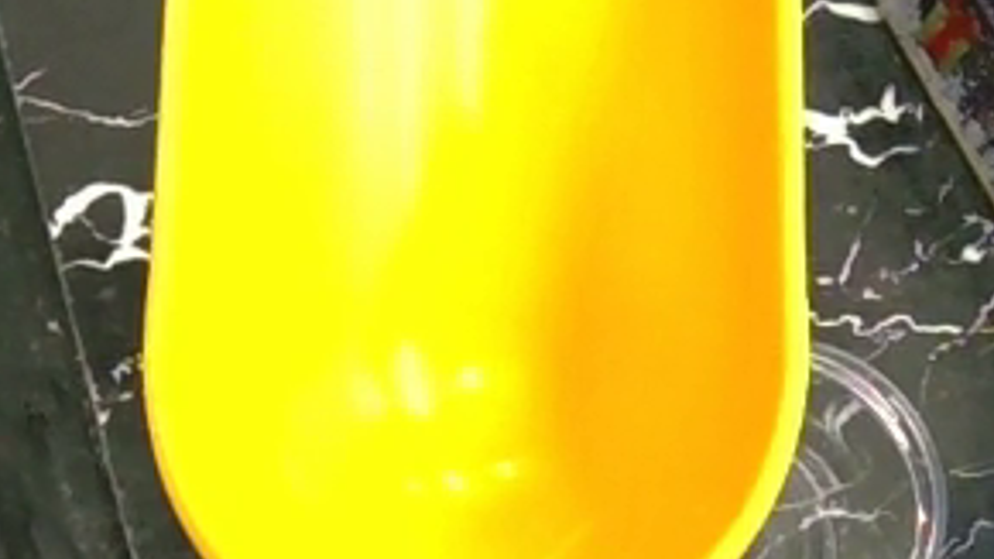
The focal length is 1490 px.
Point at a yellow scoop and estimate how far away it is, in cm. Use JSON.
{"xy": [478, 241], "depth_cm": 14.9}
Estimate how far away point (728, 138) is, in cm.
13.7
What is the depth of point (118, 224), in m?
0.426
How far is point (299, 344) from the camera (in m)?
0.142
